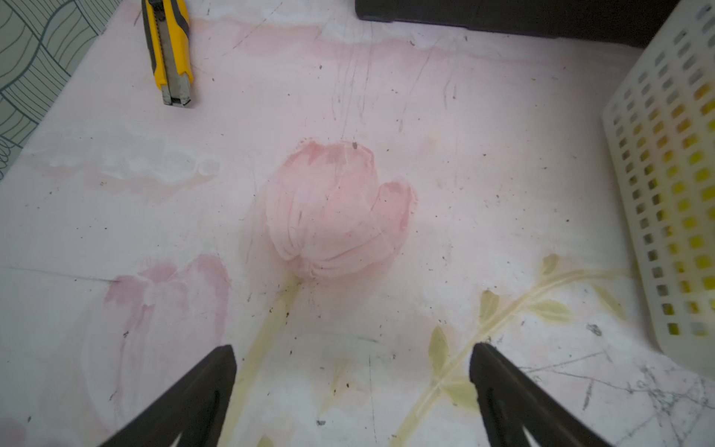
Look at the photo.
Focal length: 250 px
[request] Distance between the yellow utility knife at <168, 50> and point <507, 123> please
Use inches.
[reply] Somewhere around 12.0 inches.
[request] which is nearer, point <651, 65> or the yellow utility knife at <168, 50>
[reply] Closer: point <651, 65>
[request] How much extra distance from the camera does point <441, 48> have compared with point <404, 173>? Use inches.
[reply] Roughly 1.9 inches.
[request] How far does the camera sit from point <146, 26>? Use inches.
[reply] It's about 8.8 inches away.
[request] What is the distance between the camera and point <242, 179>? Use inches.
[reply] I'd say 7.7 inches.
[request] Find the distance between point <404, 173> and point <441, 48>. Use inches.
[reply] About 5.5 inches, straight-line.
